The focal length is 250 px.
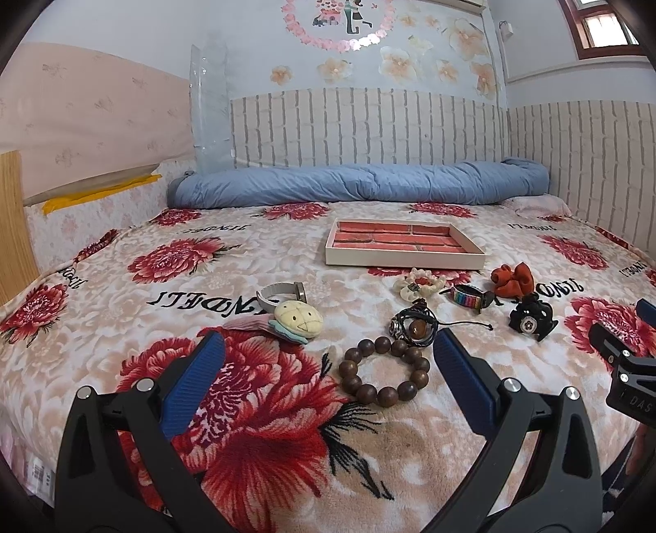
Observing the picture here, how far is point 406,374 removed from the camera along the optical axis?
23.7cm

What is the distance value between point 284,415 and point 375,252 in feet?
1.12

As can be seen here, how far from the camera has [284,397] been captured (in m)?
0.21

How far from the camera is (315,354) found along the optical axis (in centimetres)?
27.1

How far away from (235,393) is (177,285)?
311mm

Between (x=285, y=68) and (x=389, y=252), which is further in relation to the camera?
(x=285, y=68)

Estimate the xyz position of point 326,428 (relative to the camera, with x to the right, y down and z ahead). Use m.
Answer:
(-0.001, 0.138, 0.176)

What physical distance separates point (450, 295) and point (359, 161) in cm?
122.3

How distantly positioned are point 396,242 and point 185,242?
0.59 metres

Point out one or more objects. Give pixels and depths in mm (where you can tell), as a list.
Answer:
- grey watch band (279, 289)
- floral blanket (254, 414): 185 mm
- rainbow band (468, 296)
- cream plush clip (297, 317): 282 mm
- wooden bead bracelet (383, 371)
- cream scrunchie (418, 283)

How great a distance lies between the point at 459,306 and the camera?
348mm

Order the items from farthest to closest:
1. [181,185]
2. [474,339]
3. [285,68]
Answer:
[285,68], [181,185], [474,339]

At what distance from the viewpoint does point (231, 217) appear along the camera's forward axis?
36.87 inches

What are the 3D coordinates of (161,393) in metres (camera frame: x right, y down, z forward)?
(-0.055, 0.043, 0.061)

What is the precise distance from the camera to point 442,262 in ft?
1.50

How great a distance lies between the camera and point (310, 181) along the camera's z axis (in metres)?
1.06

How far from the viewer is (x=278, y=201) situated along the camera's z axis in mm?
1066

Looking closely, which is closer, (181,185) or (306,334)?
(306,334)
